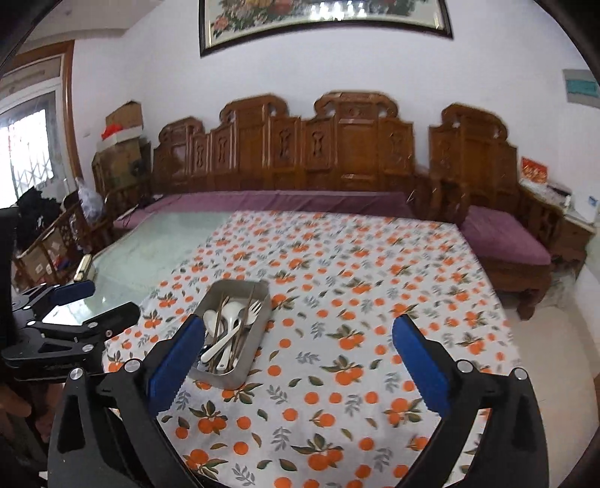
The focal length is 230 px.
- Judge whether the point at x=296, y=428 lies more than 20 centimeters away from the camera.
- yes
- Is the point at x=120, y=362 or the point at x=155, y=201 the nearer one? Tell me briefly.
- It's the point at x=120, y=362.
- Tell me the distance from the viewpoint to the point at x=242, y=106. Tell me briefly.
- 135.0 centimeters.
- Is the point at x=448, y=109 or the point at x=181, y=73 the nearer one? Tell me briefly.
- Looks like the point at x=448, y=109.
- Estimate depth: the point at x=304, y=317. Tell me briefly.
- Roughly 43.1 centimeters.
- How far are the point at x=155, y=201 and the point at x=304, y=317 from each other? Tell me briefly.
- About 176.4 centimeters.
